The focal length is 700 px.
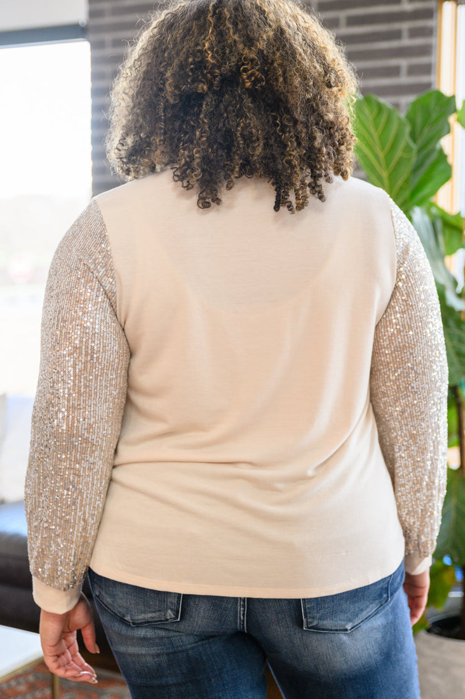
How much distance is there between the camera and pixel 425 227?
1.73 m

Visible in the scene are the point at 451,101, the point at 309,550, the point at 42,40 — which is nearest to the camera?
the point at 309,550

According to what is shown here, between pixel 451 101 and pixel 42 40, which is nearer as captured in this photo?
pixel 451 101

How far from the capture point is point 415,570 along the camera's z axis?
99 centimetres

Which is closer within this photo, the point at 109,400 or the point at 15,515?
the point at 109,400

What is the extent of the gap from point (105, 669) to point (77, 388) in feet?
5.83

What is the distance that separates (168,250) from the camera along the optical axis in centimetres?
76

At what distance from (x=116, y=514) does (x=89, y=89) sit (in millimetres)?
3072

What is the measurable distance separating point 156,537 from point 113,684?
65.3 inches

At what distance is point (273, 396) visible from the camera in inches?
30.6

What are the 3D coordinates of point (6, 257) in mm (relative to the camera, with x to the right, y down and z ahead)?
(-1330, -539, 4063)

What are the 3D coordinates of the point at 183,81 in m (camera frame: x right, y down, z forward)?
(-0.06, -0.30, 0.77)

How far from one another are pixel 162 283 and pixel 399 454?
1.29ft

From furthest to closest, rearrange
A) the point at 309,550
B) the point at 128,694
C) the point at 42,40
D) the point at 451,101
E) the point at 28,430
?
1. the point at 42,40
2. the point at 28,430
3. the point at 128,694
4. the point at 451,101
5. the point at 309,550

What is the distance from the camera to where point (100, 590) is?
0.82m

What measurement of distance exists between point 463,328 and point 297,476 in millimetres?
1070

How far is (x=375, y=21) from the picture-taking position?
2.83 metres

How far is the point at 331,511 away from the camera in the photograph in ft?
2.53

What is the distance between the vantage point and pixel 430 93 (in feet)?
5.64

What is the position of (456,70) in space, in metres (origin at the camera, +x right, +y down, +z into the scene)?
(0.93, -1.17, 2.90)

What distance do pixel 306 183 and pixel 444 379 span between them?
0.33 m

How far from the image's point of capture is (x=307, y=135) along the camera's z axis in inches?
30.9

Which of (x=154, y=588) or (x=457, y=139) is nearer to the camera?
(x=154, y=588)
